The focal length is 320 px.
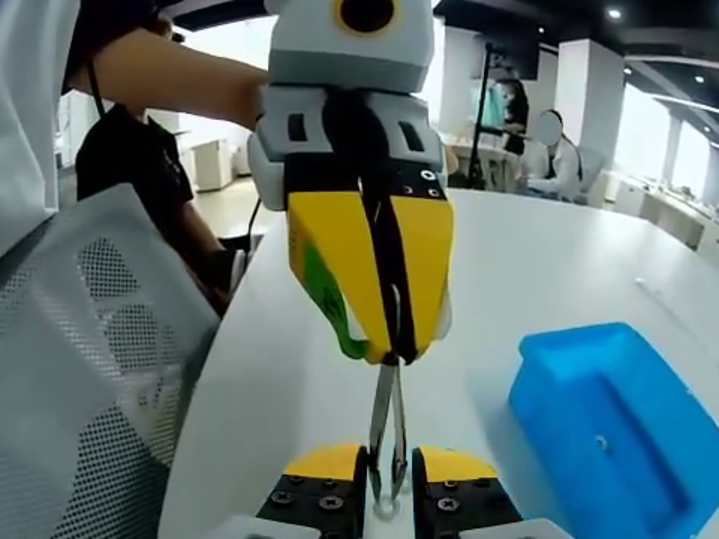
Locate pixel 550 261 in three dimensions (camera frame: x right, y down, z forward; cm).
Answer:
(28.0, -1.8, 40.8)

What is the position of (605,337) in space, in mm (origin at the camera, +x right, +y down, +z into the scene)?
(194, 49, 190)

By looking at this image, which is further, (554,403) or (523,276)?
(523,276)

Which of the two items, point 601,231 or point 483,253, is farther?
point 601,231

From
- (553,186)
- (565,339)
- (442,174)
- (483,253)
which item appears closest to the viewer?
(442,174)

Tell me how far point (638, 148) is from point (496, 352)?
5080mm

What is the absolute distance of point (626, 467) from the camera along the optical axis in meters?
0.124

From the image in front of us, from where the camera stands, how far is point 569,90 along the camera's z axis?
2.947 meters

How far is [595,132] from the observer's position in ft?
9.607

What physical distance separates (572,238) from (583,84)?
153.64 inches

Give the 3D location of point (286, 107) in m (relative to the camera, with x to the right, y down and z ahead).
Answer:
(-0.032, -0.070, 0.121)

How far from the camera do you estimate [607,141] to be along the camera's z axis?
2962 millimetres

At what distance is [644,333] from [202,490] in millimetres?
451

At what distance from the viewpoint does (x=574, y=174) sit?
5.718 ft

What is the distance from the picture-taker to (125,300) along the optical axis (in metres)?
0.207

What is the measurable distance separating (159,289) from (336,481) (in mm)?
238

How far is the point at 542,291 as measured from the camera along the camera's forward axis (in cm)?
33.2

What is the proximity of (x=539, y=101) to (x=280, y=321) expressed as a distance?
15.006 ft

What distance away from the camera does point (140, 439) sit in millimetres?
165

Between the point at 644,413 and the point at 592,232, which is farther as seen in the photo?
the point at 592,232

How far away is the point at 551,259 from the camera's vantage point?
412 mm

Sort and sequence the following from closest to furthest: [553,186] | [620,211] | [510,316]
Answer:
[510,316], [553,186], [620,211]

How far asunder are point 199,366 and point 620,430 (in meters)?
0.360
